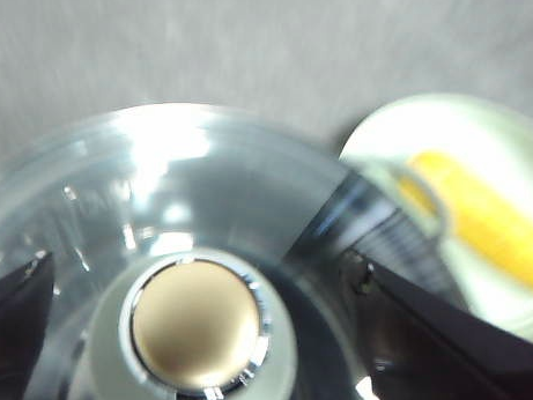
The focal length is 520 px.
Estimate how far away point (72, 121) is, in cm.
43.4
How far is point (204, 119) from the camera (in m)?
0.27
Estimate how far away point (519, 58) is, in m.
0.51
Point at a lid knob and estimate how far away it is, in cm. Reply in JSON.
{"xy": [197, 326], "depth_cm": 15.7}
